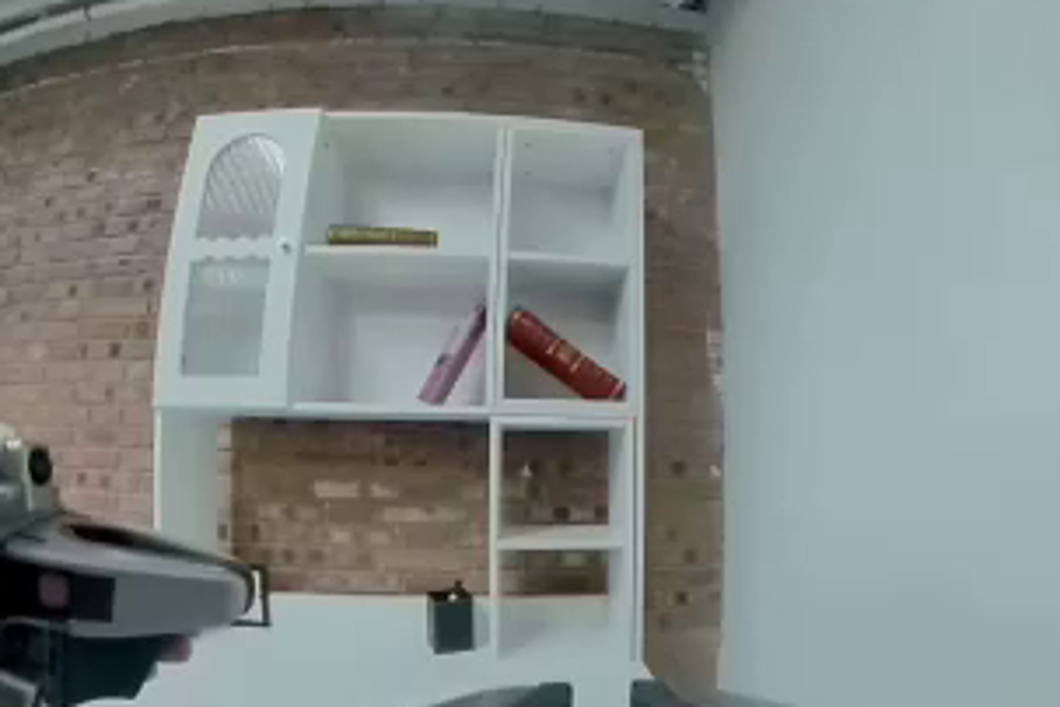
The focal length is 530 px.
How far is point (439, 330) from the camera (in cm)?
122.4
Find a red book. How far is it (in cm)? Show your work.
Position in the image: (526, 330)
Opposite edges: (507, 319), (614, 398)
Span in pixels = sqrt((614 - 507)**2 + (398 - 319)**2) = 133 px
Real span ~ 27.0 cm
Depth = focal length * real span / span in pixels = 530 * 27.0 / 133 = 107.6 cm
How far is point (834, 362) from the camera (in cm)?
91.8
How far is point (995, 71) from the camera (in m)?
0.51
